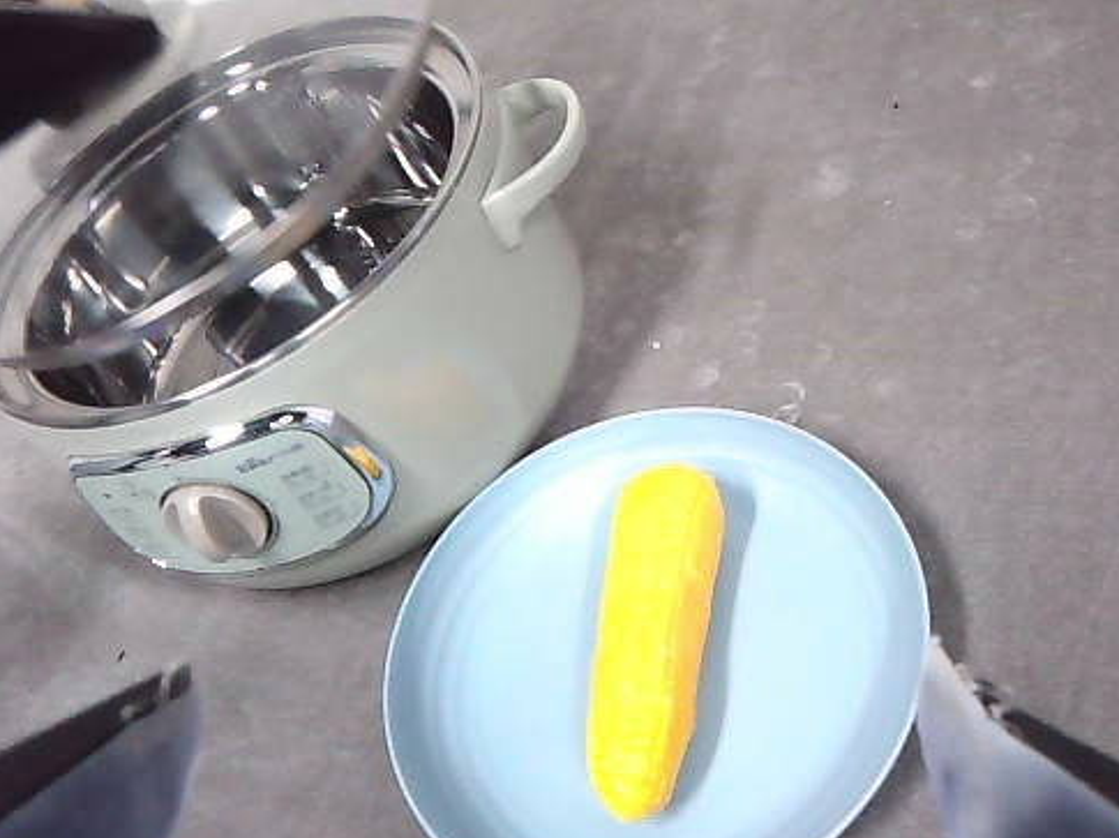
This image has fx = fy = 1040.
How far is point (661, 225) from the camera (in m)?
0.531
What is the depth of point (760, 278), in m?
0.484
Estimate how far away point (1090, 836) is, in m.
0.098
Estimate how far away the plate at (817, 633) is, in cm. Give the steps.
Actual size ≈ 19.3 cm
Opposite edges: (386, 666), (919, 666)
Apparent size = 919 − 386 = 533 px
Depth = focal length × actual size ÷ apparent size = 1040 × 19.3 ÷ 533 = 37.7 cm
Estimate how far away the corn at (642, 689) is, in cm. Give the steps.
Actual size ≈ 12.8 cm
Opposite edges: (623, 817), (677, 464)
Apparent size = √((677 − 623)² + (817 − 464)²) = 357 px
Depth = focal length × actual size ÷ apparent size = 1040 × 12.8 ÷ 357 = 37.3 cm
